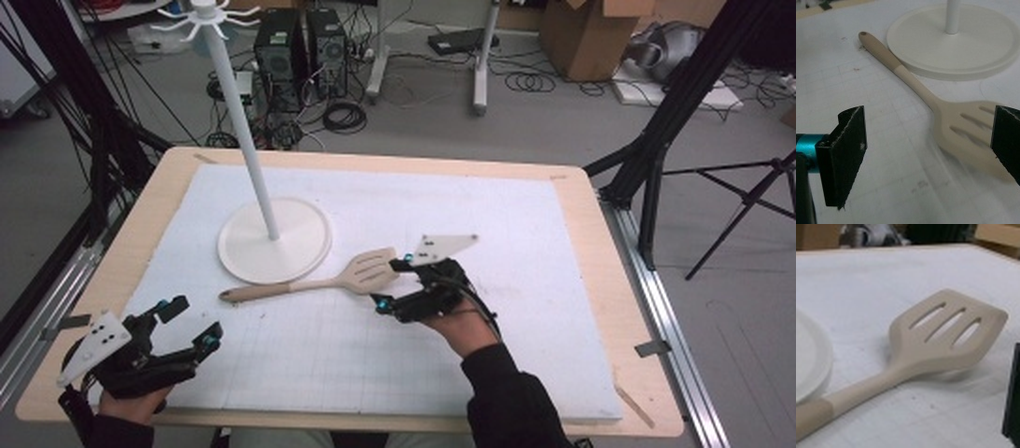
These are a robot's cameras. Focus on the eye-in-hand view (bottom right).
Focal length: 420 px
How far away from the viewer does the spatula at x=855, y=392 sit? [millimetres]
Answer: 281 mm
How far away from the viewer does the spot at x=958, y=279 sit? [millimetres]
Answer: 594 mm
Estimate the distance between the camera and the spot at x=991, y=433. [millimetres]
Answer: 292 mm
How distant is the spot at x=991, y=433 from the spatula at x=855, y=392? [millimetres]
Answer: 92 mm
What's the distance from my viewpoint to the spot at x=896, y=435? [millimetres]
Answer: 264 mm
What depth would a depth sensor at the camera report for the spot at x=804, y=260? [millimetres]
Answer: 533 mm
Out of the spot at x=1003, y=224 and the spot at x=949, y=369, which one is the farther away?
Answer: The spot at x=1003, y=224
